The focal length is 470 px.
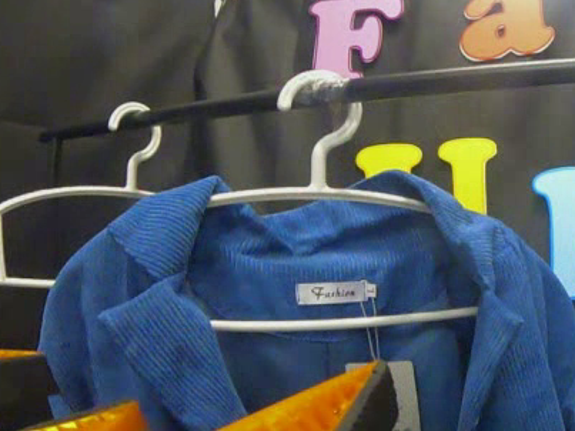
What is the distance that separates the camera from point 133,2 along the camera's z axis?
1015 millimetres

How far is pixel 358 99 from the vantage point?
29.1 cm

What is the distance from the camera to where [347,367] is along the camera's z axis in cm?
30.7

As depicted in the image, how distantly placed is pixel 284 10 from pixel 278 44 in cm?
12.9

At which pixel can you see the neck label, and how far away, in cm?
(334, 294), 30.5 cm

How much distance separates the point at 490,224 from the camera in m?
0.283

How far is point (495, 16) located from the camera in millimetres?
887

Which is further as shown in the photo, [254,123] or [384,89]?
[254,123]

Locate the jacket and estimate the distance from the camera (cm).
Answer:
(280, 360), 30.1 cm

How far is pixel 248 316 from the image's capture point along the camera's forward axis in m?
0.299

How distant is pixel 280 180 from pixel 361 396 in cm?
96.5

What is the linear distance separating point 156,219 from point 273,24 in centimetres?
106.6

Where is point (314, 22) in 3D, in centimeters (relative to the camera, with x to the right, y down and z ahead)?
(3.5, -56.2, 111.8)

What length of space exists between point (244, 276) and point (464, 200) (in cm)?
68.8

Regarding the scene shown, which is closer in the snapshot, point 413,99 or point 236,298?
point 236,298

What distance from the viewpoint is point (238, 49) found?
3.893 ft

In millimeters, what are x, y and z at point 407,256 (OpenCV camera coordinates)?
(84, 33, 318)

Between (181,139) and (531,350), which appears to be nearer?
(531,350)

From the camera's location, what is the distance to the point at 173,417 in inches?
8.91
